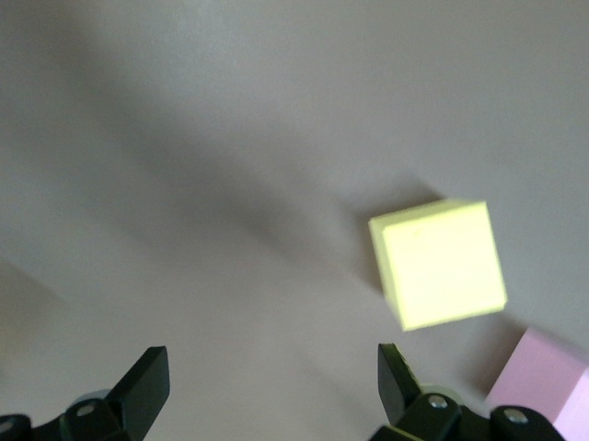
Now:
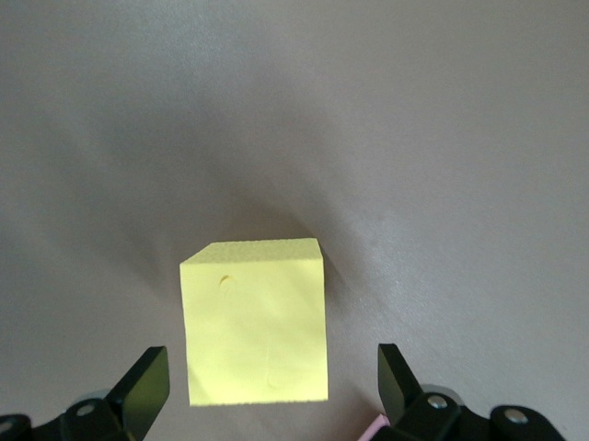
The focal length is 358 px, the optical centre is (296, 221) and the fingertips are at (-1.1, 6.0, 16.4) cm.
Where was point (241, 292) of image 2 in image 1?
[431, 238]
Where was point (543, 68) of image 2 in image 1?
out of view
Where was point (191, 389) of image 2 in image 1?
[405, 314]
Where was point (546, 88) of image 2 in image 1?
out of view
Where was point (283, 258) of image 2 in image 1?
[455, 210]
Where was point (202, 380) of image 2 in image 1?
[412, 306]
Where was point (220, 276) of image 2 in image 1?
[414, 230]
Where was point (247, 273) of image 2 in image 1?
[433, 225]
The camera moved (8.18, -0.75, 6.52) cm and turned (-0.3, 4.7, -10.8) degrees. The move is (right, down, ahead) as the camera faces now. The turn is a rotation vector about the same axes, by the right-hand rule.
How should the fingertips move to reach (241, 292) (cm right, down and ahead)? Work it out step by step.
In image 1: (431, 238)
Lens distortion: small
Without the rotation = (431, 238) rotated by (0.3, -4.7, 10.8) degrees = (393, 257)
Shift in x = 393 − 241 = 152 px
Pixels from centre = 393 − 296 = 97 px
Depth = (focal length × move right − pixels from centre × move ahead) / shift = (358 × 8.18 − 97 × 6.52) / 152 = (2928.44 − 632.44) / 152 = 2296 / 152 = 15.1 cm
Right of the camera = (x − centre x) × depth / focal length = (241 − 296) × 15.1 / 358 = -2.3 cm
Down from the camera = (y − centre y) × depth / focal length = (292 − 221) × 15.1 / 358 = 3.0 cm
From the fingertips = (right, down, depth) − fingertips = (-2.3, 3.0, 15.1) − (-1.1, 6.0, 16.4) = (-1.2, -3.0, -1.3) cm
Would the fingertips close on that exact spot? no
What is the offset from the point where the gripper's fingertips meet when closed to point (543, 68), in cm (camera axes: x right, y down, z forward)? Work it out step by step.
In image 1: out of view, so can't triangulate
Estimated depth ≈ 19.3 cm
Right of the camera ≈ 13.5 cm
Down from the camera ≈ -8.4 cm
From the fingertips = (right, down, depth) − fingertips = (13.5, -8.4, 19.3) − (-1.1, 6.0, 16.4) = (14.6, -14.4, 2.9) cm
Would the fingertips close on that exact spot? no
